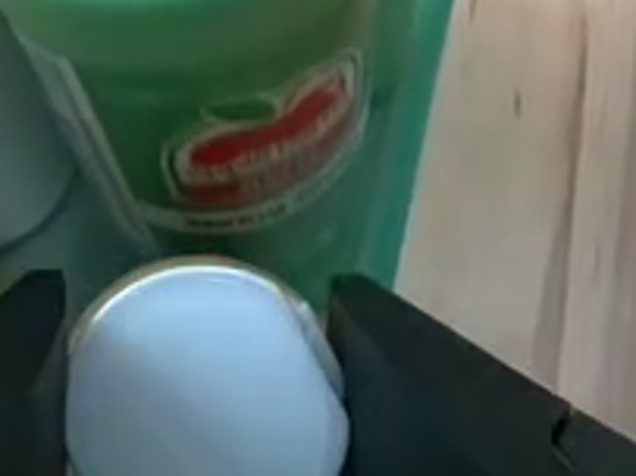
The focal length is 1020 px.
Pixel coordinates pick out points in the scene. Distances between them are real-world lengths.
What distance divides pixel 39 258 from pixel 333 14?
0.132m

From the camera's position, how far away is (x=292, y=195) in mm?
153

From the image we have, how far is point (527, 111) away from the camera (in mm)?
239

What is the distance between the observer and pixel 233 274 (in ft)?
0.319

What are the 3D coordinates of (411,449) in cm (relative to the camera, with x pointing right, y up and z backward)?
(0.7, -1.6, -8.4)

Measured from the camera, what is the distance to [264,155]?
135mm

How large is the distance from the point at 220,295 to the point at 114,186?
0.056 meters

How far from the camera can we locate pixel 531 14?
0.248 m

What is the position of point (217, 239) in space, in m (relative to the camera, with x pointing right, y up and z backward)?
(-0.016, 0.000, -0.158)

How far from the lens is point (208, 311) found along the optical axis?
95 mm

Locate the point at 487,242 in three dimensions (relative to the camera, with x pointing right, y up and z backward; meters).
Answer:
(0.035, -0.001, -0.229)

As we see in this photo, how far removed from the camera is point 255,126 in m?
0.127

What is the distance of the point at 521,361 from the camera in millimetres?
221

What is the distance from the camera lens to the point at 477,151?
23.6 cm
